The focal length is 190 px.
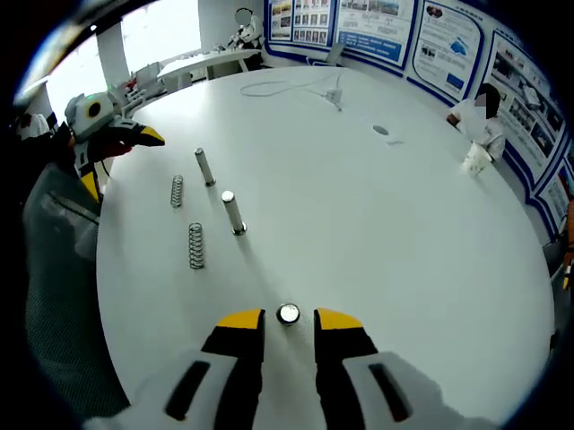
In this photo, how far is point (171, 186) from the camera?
0.803ft

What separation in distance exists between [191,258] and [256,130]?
26.2 cm

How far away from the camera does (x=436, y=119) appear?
512mm

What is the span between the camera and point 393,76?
1.44m

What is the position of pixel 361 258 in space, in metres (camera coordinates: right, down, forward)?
(0.079, 0.041, 0.195)

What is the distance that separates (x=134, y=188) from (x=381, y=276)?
39.6 cm

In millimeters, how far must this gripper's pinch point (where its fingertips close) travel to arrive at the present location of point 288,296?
48

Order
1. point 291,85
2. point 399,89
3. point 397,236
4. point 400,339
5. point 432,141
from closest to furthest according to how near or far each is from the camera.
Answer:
point 400,339
point 397,236
point 432,141
point 291,85
point 399,89

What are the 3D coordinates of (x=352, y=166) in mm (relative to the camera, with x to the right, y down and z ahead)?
(97, -87, 279)

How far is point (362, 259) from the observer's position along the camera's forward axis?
19.5 cm

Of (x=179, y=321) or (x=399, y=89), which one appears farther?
(x=399, y=89)

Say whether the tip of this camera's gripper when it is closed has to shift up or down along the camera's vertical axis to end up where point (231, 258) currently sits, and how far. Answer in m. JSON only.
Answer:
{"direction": "up", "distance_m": 0.022}

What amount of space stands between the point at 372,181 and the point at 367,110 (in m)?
0.30

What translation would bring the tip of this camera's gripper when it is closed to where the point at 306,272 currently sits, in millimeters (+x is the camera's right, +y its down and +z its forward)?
(12, -10, 59)

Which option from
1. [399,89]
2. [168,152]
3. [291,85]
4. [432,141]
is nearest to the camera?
[168,152]

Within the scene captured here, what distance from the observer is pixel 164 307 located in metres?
0.15

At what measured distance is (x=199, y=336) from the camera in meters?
0.14

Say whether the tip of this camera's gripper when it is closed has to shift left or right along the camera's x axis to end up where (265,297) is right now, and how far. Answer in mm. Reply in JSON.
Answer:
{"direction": "left", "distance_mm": 27}

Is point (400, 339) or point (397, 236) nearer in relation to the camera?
point (400, 339)

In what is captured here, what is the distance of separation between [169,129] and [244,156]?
10.15 inches

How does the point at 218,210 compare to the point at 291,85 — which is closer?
the point at 218,210

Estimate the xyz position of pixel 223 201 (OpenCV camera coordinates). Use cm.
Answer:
(-5.9, -1.8, 15.9)

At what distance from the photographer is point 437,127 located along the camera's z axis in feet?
1.50

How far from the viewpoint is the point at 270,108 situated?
38.7 cm

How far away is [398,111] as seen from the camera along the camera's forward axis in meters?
0.46

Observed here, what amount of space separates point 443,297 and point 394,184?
186 millimetres

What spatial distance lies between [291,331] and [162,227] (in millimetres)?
198
